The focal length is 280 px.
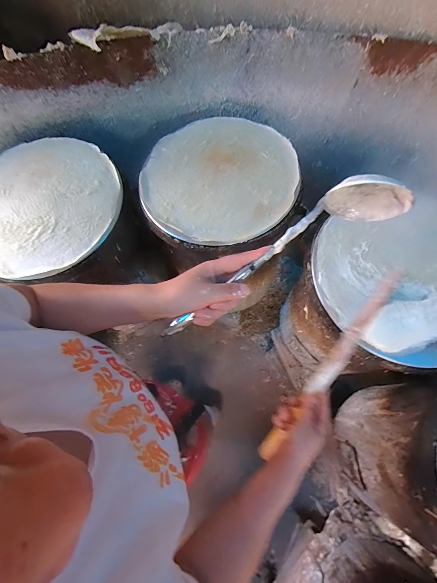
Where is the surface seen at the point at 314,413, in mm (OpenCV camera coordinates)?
(163, 207, 469)

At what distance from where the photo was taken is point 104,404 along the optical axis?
304mm

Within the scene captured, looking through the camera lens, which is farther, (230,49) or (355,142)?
(355,142)

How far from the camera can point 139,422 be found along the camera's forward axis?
1.039 feet

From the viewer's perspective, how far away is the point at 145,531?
9.09 inches

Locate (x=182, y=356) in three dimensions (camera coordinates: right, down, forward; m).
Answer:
(-0.188, 0.342, 1.444)

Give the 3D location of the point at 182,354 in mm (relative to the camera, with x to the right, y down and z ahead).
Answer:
(-190, 332, 1445)

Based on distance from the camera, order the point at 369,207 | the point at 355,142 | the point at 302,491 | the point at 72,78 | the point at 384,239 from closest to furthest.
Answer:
the point at 369,207
the point at 384,239
the point at 72,78
the point at 355,142
the point at 302,491

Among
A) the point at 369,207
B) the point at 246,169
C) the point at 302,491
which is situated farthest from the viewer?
the point at 302,491

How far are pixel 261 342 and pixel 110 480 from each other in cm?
118.2

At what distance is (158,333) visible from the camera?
143.1cm

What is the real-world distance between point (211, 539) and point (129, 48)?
3.247ft

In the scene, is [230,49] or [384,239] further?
[230,49]

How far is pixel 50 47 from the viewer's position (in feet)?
2.19

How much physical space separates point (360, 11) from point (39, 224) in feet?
2.85

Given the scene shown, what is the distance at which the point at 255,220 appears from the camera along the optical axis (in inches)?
23.71

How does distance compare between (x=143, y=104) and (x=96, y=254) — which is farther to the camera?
(x=143, y=104)

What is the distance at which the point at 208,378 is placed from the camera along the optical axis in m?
1.40

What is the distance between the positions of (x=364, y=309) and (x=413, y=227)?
220 millimetres

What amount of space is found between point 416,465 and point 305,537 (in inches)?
25.48

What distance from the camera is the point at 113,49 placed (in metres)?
0.66

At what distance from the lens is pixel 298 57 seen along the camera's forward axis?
658 millimetres

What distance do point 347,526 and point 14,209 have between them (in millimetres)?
1236
